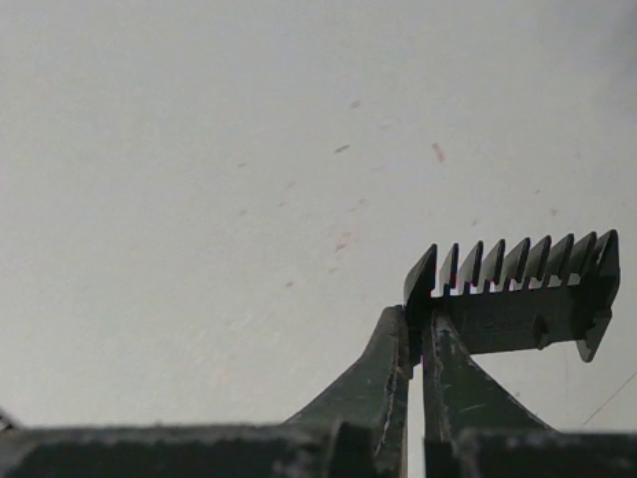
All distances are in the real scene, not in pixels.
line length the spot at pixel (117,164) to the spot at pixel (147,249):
0.037 m
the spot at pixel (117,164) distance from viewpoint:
0.260 m
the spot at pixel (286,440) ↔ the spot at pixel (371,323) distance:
0.217 m
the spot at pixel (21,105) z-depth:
0.264 m
